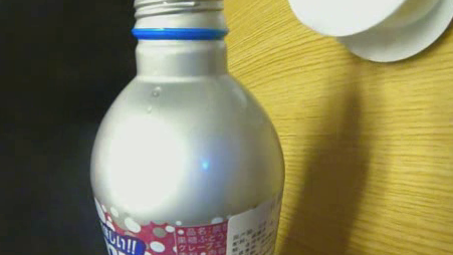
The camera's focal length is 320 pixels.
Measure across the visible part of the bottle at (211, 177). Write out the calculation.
Actual size ≈ 6.0 cm
Edge pixels: (91, 177), (283, 177)
Size in the image = 283 - 91 = 192 px
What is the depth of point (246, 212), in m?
0.09
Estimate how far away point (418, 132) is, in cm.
17.1
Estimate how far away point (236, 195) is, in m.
0.09
